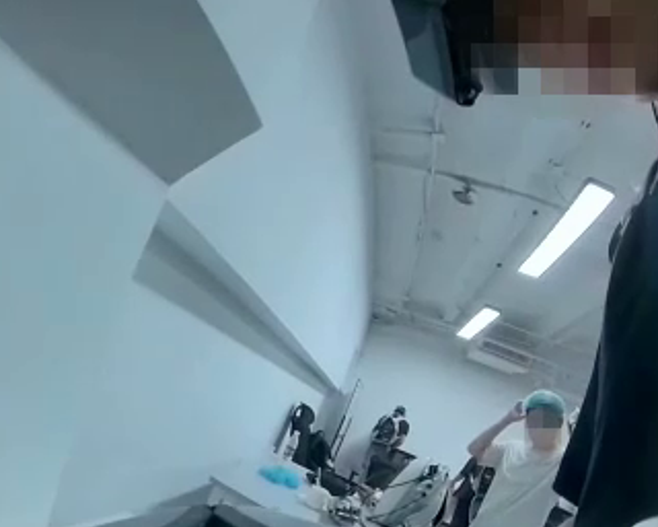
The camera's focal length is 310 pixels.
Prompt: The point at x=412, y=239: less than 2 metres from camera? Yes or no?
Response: No.

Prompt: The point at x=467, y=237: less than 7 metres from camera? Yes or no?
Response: Yes.

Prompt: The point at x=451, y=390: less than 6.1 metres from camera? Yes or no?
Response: Yes.

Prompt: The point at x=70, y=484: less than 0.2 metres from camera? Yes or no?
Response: No.

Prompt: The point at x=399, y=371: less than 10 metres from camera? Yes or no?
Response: Yes.

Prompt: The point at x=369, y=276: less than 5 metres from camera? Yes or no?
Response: Yes.

